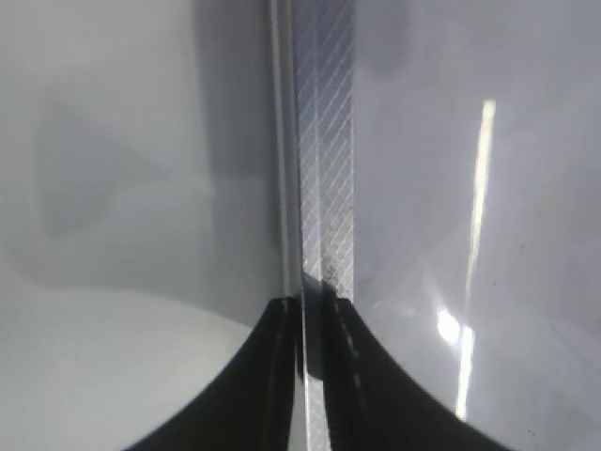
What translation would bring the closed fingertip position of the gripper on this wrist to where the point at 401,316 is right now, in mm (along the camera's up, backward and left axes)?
(4, -18, -27)

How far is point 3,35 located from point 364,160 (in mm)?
81

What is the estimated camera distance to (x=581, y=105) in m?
0.140

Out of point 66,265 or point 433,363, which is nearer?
point 66,265

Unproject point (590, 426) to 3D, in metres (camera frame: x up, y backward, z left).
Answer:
(-0.088, -0.189, -0.118)

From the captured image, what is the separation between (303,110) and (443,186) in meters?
0.048

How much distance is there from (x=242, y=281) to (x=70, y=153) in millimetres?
49

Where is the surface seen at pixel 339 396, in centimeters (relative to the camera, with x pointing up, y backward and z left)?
(-3.5, -8.8, -0.7)

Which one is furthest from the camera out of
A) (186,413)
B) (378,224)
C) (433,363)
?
(433,363)

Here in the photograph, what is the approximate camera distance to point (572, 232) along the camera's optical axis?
0.501 feet

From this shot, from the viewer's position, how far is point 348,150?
114 millimetres

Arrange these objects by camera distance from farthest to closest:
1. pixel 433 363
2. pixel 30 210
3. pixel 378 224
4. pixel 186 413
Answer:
pixel 433 363, pixel 378 224, pixel 30 210, pixel 186 413

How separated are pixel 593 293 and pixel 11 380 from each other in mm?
178

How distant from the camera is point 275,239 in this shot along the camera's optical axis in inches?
4.67

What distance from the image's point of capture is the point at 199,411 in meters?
0.070

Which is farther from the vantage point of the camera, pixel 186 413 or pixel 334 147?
pixel 334 147

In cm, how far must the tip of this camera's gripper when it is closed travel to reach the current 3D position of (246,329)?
1.8

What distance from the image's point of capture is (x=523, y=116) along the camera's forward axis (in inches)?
5.24

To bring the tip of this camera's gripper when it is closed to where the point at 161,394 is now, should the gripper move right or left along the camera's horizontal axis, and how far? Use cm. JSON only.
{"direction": "left", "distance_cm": 3.7}

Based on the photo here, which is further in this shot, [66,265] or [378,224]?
[378,224]

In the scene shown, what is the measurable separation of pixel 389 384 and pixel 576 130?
108mm

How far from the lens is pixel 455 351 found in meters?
0.149

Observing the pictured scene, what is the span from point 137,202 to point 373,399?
0.208ft

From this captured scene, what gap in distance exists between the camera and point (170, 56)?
9.7 centimetres

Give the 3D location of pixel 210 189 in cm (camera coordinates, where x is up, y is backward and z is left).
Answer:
(0.5, -10.8, 2.1)

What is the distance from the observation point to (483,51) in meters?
0.122

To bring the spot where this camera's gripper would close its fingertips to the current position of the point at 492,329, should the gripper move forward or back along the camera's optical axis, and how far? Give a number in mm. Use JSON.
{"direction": "forward", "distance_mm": 32}
